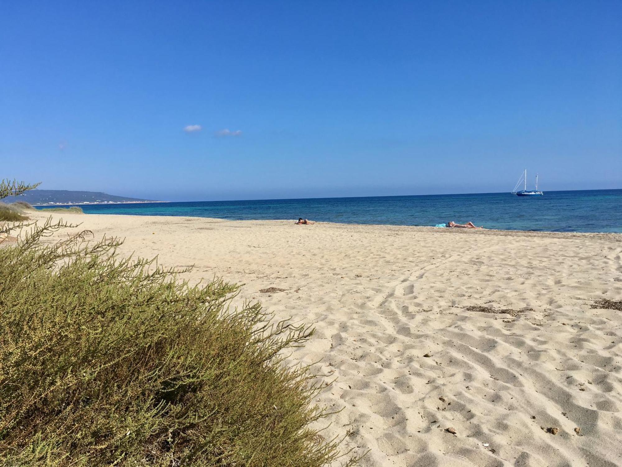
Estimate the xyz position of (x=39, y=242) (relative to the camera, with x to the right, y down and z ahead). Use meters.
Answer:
(-1.68, 0.06, 2.58)

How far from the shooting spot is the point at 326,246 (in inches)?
486

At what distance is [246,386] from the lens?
6.56ft

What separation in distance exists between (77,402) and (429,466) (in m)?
2.01

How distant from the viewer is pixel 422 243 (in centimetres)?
1282

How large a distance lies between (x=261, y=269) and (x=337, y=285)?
2.30m

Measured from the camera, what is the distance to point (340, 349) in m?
4.34

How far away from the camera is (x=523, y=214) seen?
113ft

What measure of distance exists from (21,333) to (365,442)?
2.13m

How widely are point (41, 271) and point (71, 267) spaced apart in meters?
0.13

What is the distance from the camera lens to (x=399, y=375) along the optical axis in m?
3.75

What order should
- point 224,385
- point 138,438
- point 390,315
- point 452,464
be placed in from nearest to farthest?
point 138,438, point 224,385, point 452,464, point 390,315

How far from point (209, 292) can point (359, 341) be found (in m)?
2.71

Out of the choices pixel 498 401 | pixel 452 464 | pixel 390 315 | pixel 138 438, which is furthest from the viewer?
pixel 390 315

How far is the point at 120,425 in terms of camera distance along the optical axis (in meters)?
1.55

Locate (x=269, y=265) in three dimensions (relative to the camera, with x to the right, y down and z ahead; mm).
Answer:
(-927, 712, 9336)

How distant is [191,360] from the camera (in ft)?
6.26

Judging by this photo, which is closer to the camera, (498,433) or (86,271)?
(86,271)

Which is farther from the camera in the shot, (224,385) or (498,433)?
(498,433)

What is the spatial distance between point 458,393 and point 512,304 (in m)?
2.80

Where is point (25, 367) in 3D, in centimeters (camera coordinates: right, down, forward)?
(-100, 47, 147)

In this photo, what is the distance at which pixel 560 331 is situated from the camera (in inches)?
181

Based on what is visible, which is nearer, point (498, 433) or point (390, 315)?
point (498, 433)
